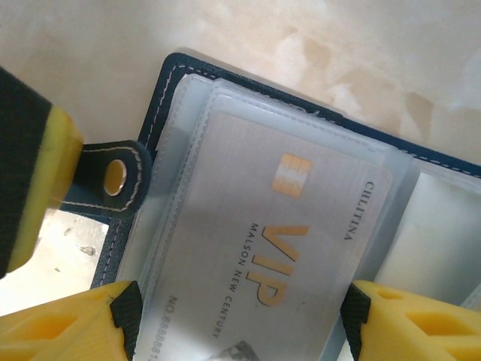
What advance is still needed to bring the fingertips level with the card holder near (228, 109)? Ignoring sideways offset, the card holder near (228, 109) is ahead of the fingertips along the gripper's axis by 1.5cm.
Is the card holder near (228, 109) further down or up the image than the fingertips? The card holder near (228, 109) is further up in the image.
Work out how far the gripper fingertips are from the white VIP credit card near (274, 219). Measured at the fingertips, my distance to the white VIP credit card near (274, 219) is 2.7cm.
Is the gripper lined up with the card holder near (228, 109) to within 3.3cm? No.
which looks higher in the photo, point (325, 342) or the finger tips In the photo, the finger tips appear higher than point (325, 342).
